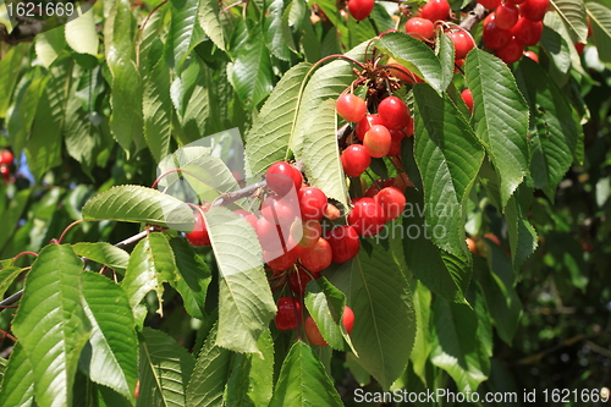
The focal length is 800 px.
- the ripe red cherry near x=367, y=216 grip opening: 2.0 centimeters.
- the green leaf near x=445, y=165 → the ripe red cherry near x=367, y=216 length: 5.1 centimeters.
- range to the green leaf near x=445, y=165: 43.1 centimeters.
